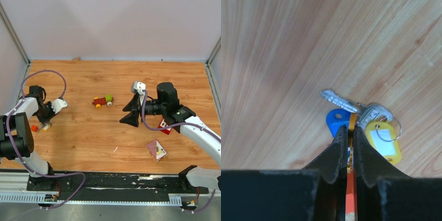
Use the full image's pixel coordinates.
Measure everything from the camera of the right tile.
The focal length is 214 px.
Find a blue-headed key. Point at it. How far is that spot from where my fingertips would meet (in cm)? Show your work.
Where the fingertips would meet: at (351, 129), depth ≈ 14.9 cm
Blue-headed key: at (336, 120), depth ≈ 15.7 cm
Forward = object depth − fingertip depth = 15.7 − 14.9 = 0.8 cm
Right of the fingertips ≈ -1.1 cm
Down from the fingertips ≈ -0.6 cm
Straight-line distance = √(forward² + right² + down²) = √(0.8² + (-1.1)² + (-0.6)²) = 1.5 cm
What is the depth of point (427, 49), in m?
0.123
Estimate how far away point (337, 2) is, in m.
0.116
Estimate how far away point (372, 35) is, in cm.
12.4
